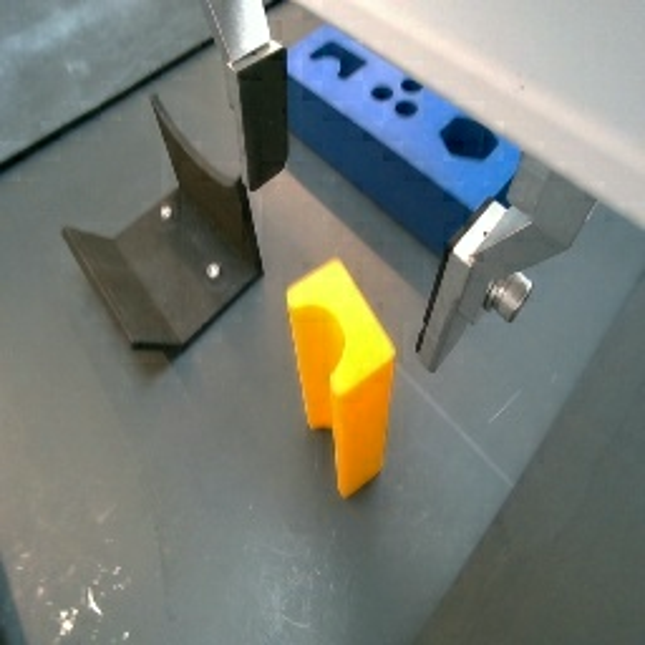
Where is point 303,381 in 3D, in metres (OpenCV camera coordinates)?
(-0.006, 0.023, 0.219)

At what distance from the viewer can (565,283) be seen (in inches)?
11.51

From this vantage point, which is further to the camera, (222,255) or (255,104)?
(222,255)

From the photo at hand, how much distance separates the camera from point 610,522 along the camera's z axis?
17.5cm

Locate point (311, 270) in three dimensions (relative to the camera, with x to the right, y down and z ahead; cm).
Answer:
(-0.3, -3.3, 31.8)

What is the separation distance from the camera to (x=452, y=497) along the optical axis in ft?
0.76

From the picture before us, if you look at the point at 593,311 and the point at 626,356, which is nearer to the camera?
the point at 626,356

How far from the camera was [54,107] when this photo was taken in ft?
1.39

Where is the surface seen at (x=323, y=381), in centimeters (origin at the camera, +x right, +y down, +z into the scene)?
(0.5, 2.3, 21.7)

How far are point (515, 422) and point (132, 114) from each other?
445 millimetres

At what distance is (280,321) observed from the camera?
298mm

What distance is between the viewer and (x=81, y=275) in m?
0.34

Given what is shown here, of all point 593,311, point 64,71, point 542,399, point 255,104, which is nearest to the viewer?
point 255,104

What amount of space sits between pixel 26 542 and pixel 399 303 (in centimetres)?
27.1

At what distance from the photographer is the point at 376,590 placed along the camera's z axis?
213 mm

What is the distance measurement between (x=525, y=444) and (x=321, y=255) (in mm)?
178

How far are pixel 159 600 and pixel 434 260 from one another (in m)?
0.26

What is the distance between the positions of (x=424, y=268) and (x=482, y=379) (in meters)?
0.08

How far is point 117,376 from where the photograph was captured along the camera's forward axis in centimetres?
28.7

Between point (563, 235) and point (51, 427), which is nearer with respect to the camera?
point (563, 235)

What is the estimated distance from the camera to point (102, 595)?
0.729 ft

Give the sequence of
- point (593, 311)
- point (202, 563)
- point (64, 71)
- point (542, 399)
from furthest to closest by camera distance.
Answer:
point (64, 71) > point (593, 311) > point (542, 399) > point (202, 563)

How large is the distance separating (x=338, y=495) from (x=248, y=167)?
0.16m
